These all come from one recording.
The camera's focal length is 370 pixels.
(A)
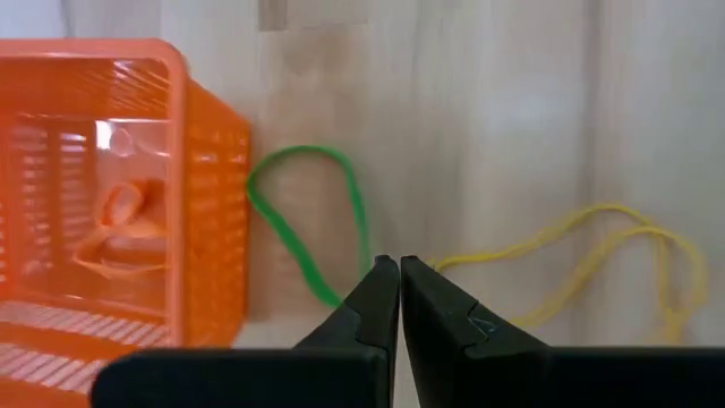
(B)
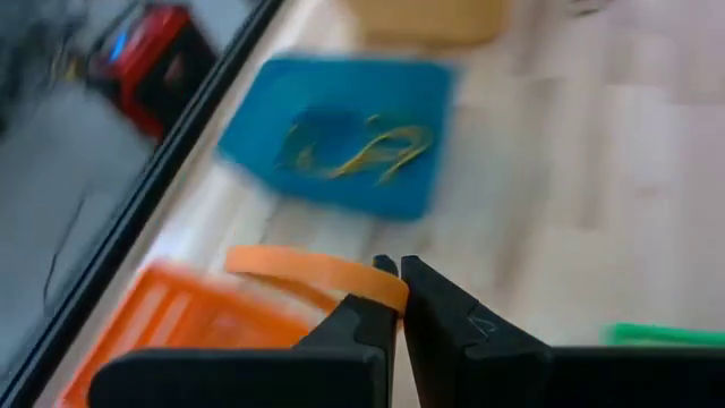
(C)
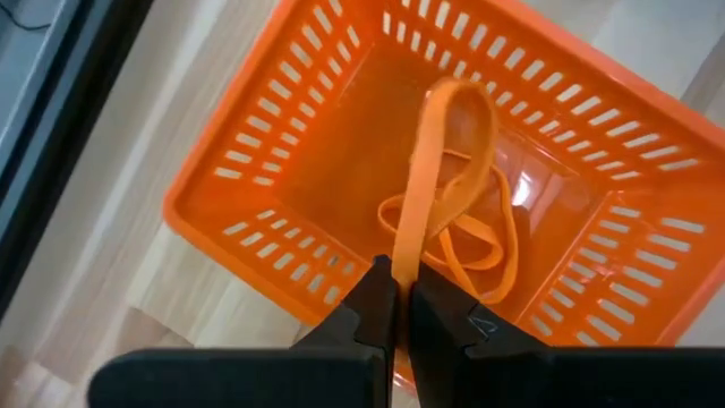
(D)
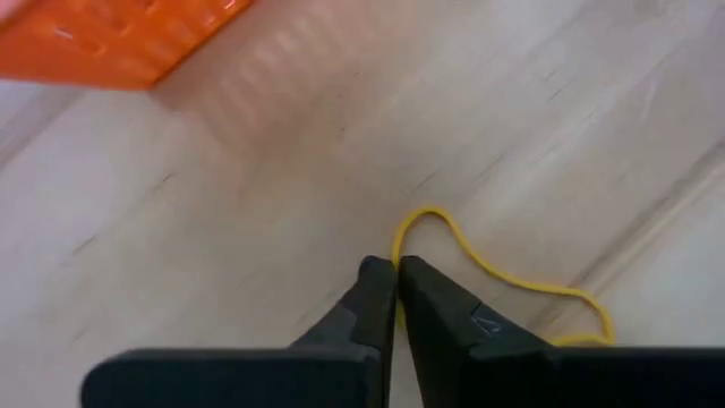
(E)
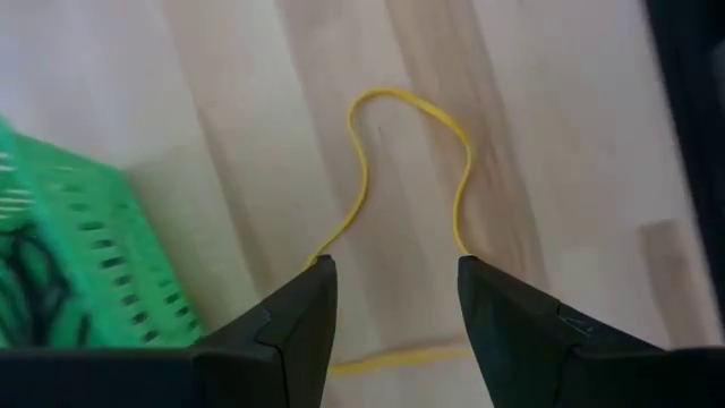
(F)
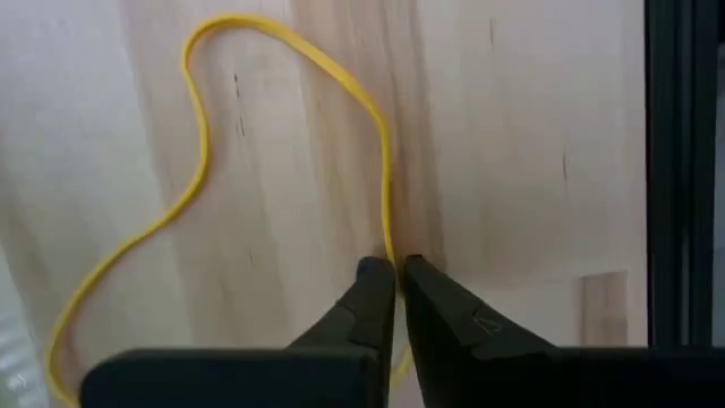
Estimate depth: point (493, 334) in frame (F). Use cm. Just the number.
6.1
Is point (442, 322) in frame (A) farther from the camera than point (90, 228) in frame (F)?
no
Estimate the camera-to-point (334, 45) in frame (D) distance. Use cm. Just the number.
9.9
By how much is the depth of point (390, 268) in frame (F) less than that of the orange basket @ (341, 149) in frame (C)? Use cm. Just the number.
6.7
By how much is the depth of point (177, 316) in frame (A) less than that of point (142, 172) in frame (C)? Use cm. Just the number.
7.9
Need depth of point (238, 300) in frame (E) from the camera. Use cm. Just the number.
16.2
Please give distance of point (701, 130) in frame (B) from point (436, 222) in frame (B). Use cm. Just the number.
22.8
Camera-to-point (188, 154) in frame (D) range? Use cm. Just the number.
10.1
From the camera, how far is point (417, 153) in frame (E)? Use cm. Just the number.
15.3
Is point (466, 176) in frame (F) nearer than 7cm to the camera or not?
no
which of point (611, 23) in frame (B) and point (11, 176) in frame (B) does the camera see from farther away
point (11, 176) in frame (B)
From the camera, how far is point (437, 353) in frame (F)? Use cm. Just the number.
7.2
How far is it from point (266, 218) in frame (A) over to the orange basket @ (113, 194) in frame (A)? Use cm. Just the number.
6.7
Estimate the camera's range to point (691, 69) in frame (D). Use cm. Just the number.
9.9
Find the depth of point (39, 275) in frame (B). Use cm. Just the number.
146.5
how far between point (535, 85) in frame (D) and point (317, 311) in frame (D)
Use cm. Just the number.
8.6
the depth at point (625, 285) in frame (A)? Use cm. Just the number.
12.4
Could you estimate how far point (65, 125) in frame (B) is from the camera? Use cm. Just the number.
190.3
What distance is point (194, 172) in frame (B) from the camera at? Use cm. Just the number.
39.1
